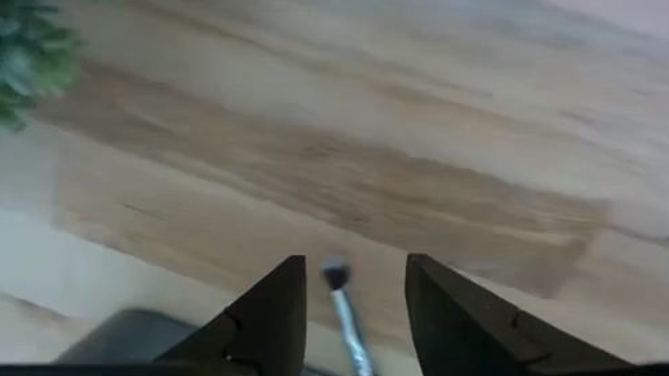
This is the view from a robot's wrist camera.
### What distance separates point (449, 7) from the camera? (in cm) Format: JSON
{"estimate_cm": 13.0}

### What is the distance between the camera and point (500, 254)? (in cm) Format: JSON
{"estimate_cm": 15.4}

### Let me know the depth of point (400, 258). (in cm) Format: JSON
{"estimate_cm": 16.0}

